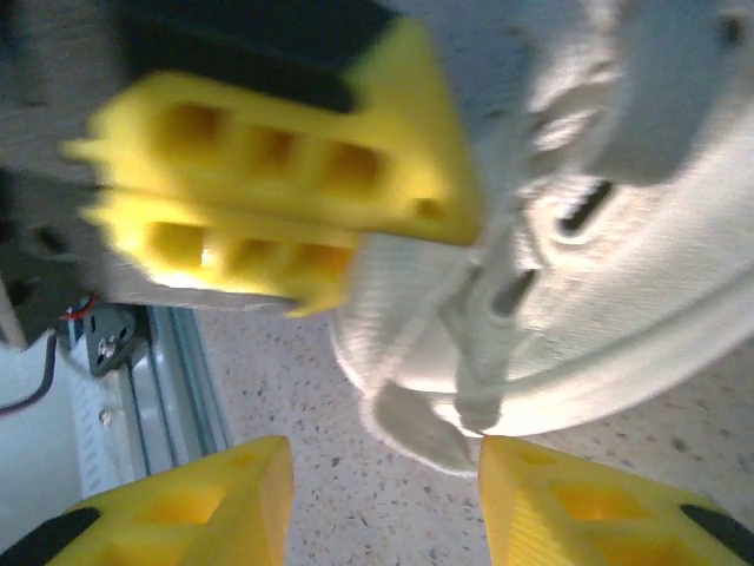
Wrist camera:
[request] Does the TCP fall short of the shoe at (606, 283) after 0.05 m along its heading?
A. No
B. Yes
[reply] A.
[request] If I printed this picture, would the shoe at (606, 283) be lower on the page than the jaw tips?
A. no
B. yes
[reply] A.
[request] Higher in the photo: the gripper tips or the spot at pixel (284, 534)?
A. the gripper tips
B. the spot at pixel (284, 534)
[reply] A.
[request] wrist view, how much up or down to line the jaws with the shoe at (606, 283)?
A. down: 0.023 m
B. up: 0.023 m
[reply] B.
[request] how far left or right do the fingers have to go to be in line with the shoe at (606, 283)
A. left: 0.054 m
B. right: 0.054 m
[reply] B.
